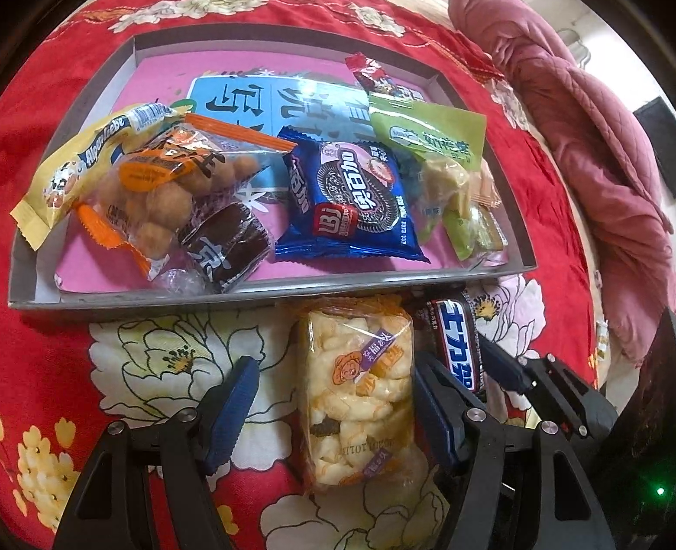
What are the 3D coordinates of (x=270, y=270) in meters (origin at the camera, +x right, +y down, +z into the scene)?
(-0.031, -0.002, 0.118)

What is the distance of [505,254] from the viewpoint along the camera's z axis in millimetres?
174

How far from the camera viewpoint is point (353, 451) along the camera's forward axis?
0.089 meters

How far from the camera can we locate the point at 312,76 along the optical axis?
0.173 m

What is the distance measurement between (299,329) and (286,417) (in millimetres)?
42

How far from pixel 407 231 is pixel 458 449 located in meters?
0.095

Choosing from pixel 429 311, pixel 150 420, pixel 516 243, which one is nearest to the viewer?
pixel 150 420

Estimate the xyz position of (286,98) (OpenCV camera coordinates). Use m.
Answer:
(-0.036, -0.124, 0.155)

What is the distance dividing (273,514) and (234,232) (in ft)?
0.412

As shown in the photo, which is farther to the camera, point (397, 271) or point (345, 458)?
point (397, 271)

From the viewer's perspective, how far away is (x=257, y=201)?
12.6 centimetres

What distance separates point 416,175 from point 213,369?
13.8 centimetres

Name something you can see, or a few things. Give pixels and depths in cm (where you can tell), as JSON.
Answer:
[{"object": "green packet", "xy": [427, 138], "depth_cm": 13.6}, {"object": "tray", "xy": [165, 299], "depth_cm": 7.4}, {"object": "pink quilt", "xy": [600, 167]}, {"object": "blue cookie packet", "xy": [348, 202], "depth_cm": 11.2}]

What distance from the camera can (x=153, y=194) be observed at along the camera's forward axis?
76 millimetres

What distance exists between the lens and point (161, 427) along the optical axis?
2.34 inches

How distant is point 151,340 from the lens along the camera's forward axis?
8.6cm

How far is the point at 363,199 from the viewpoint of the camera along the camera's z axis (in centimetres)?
11.8

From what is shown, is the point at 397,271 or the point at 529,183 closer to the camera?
the point at 397,271
